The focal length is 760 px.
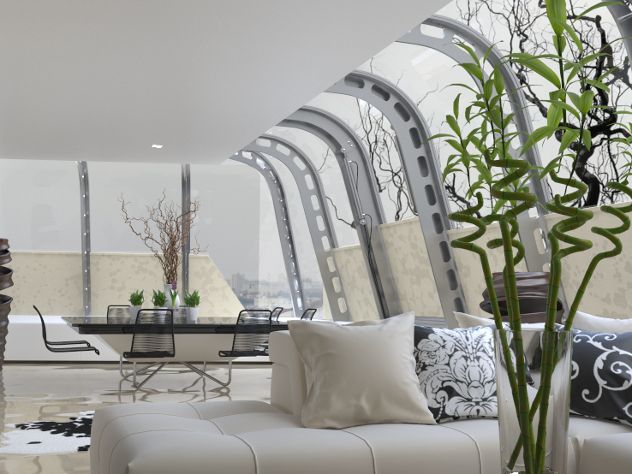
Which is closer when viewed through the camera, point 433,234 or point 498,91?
point 498,91

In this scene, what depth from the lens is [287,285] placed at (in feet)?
40.6

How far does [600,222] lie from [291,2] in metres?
2.78

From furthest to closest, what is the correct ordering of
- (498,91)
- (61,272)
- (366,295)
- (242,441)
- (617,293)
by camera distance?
1. (61,272)
2. (366,295)
3. (617,293)
4. (242,441)
5. (498,91)

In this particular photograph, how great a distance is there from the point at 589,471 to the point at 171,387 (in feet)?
20.6

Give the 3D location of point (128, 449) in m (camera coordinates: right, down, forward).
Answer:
(-0.68, 0.77, 2.73)

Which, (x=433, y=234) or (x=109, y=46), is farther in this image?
(x=433, y=234)

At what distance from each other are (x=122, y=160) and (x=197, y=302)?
2.57 metres

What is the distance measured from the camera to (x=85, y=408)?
687 centimetres

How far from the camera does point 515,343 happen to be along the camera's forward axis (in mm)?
1928

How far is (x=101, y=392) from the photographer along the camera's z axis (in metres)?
8.08

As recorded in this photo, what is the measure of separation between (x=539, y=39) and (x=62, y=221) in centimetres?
832

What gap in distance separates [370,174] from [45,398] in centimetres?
437

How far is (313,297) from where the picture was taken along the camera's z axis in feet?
39.3

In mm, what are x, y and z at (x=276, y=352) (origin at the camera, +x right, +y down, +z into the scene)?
(-208, 601, 3947)

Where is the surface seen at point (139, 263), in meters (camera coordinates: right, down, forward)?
(-2.80, 0.43, 11.96)

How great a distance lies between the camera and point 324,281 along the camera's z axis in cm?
1053

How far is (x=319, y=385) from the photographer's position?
3289 mm

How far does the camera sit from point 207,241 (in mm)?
12080

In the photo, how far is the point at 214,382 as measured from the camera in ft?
30.0

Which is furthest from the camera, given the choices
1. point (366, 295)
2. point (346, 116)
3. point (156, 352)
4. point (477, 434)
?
point (366, 295)

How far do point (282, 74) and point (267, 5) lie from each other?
1475 mm

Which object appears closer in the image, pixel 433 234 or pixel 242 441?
pixel 242 441
